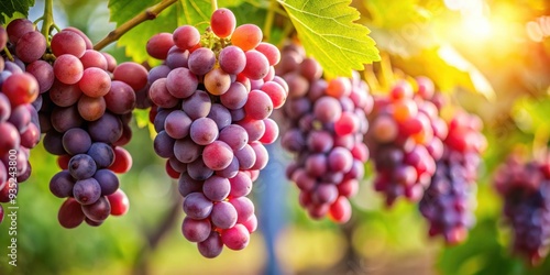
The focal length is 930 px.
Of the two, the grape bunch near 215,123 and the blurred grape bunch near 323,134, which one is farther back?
The blurred grape bunch
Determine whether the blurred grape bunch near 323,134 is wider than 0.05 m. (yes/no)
Yes
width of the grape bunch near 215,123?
0.085 m
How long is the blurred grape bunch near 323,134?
0.171 m
